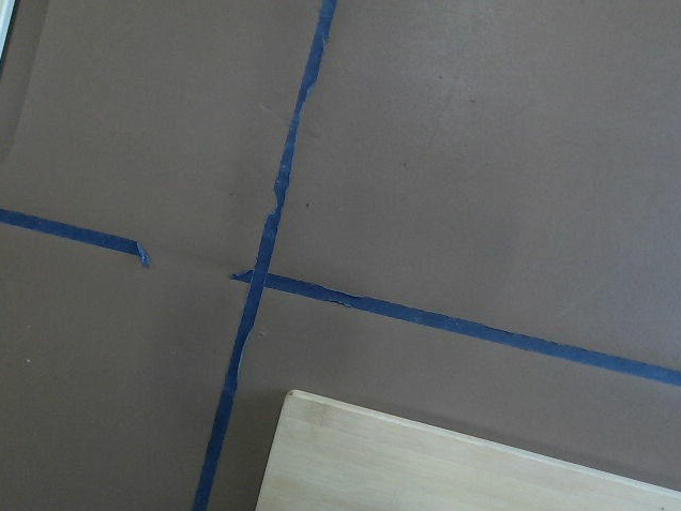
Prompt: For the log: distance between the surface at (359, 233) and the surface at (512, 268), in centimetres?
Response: Estimated: 10.9 cm.

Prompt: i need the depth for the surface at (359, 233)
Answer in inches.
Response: About 13.7 in from the camera.

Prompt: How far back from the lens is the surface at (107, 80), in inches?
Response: Roughly 14.2 in.

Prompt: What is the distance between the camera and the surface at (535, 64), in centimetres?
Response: Looks like 35.1 cm.

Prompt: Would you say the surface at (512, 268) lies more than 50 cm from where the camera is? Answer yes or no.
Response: no

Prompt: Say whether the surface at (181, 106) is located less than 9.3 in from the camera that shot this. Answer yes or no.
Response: no

